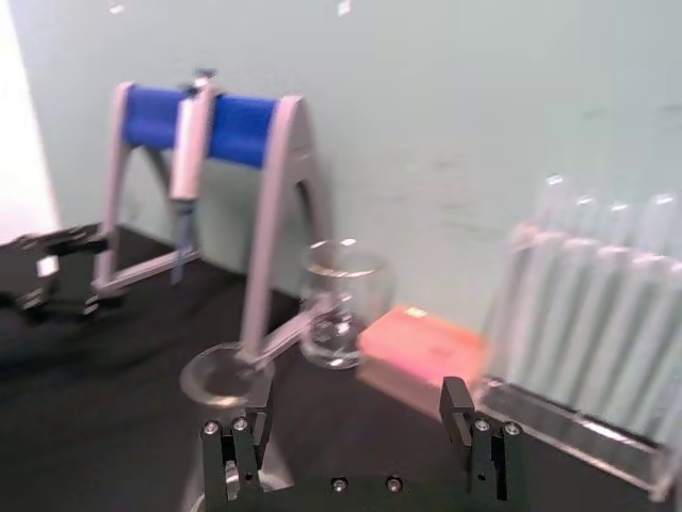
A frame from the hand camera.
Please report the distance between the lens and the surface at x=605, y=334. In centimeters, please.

approximately 38 cm

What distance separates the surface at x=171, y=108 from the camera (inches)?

approximately 19 in

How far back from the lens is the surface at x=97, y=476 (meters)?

approximately 0.32 m

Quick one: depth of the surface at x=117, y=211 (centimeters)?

approximately 57 cm

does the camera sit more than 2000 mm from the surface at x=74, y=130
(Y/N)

N

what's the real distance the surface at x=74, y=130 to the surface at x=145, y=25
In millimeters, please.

approximately 348 mm

